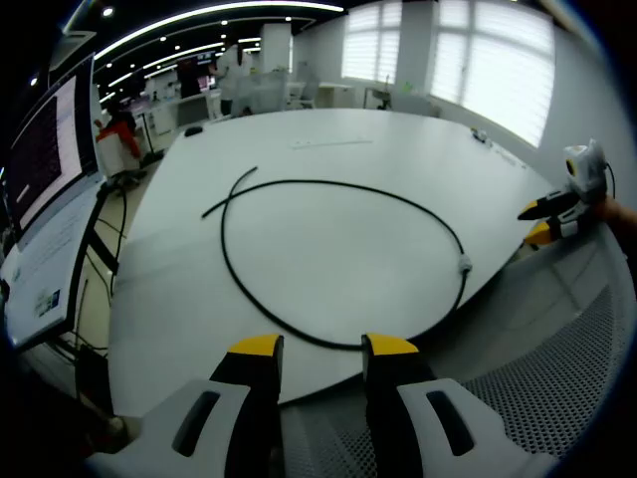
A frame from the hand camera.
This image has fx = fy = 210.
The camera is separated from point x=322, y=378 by 7 in.
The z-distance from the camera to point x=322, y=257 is 12 in.
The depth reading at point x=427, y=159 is 23 in.
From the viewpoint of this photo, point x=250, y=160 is 20 in away.
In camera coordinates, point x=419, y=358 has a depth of 3 in.
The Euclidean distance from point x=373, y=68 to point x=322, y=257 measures 148 in.
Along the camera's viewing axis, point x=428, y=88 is 76 in out.
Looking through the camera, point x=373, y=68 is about 100 in away.
